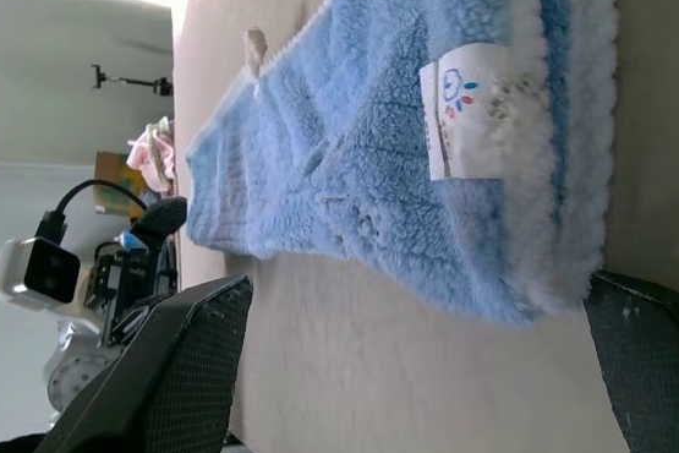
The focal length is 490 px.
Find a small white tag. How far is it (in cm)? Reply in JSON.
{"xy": [469, 110], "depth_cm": 8.6}
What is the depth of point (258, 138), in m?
0.247
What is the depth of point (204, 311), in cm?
7.6
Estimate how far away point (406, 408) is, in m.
0.180
